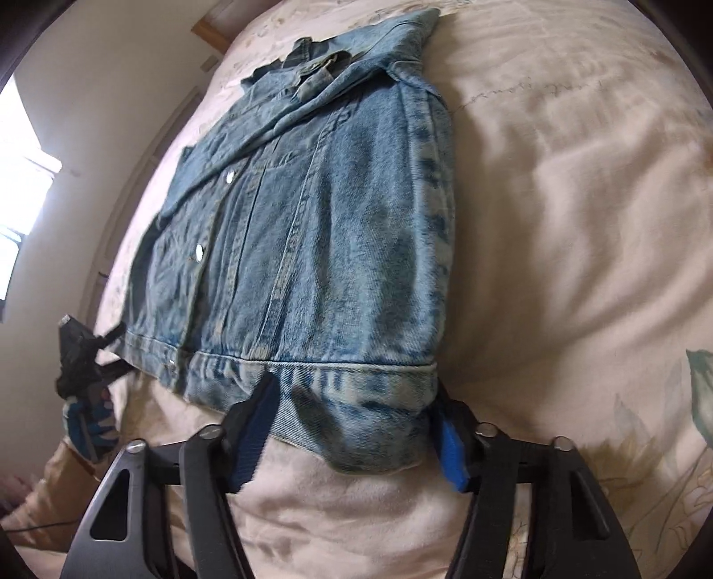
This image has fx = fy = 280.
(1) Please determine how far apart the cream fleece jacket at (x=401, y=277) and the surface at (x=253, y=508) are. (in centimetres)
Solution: not in this picture
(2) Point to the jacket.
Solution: (x=312, y=232)
